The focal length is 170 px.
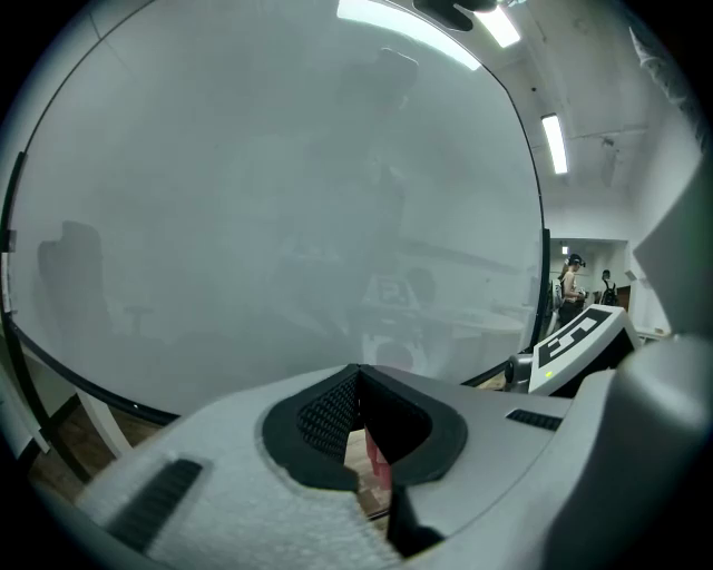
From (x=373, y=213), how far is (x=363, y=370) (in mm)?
121

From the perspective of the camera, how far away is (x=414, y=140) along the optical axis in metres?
0.151

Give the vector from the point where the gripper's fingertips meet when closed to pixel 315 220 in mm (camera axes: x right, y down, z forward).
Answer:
(-39, -100, 12)

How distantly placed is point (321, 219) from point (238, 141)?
0.097m

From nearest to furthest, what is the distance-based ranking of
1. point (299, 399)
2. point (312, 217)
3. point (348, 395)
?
point (299, 399) → point (348, 395) → point (312, 217)

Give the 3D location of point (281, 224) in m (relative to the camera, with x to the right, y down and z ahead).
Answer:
(-0.054, -0.042, 0.113)

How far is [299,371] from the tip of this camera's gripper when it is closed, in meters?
0.058

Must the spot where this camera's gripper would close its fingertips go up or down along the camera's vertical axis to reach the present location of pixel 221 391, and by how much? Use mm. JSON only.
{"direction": "down", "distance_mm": 34}

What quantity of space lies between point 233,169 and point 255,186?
0.081ft

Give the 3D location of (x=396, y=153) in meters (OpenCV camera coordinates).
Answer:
(0.040, -0.130, 0.143)

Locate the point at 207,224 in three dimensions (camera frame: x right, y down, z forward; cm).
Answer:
(-10.6, -4.1, 9.4)

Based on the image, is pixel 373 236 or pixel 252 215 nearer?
pixel 252 215

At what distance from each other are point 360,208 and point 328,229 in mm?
33

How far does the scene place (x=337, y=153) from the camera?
0.404 ft

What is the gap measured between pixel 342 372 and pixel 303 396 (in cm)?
3.2

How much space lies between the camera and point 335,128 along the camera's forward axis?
0.397 ft

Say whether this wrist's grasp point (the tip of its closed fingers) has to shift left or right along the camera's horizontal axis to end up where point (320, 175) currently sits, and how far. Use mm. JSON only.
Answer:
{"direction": "left", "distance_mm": 37}

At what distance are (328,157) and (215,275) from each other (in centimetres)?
12.7

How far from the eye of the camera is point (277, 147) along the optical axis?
0.349 ft

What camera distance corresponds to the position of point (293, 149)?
0.111 meters

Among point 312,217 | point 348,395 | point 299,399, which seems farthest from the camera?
point 312,217

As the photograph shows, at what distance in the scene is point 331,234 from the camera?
127mm

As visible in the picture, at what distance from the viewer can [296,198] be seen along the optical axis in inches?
4.54

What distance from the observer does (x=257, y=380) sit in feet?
0.359

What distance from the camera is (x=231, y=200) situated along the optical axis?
9.9 cm

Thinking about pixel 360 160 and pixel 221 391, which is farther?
pixel 360 160

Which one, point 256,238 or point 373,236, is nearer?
point 256,238
